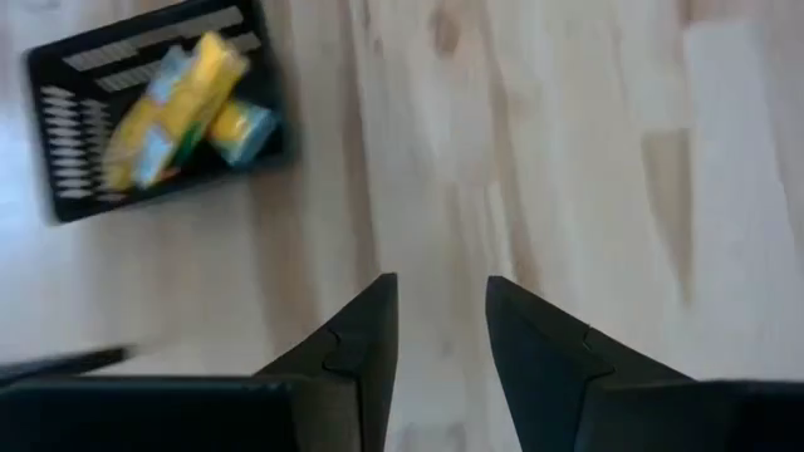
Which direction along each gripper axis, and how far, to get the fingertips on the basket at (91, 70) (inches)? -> Move 8.6 in left, 2.5 in up and 7.5 in forward.
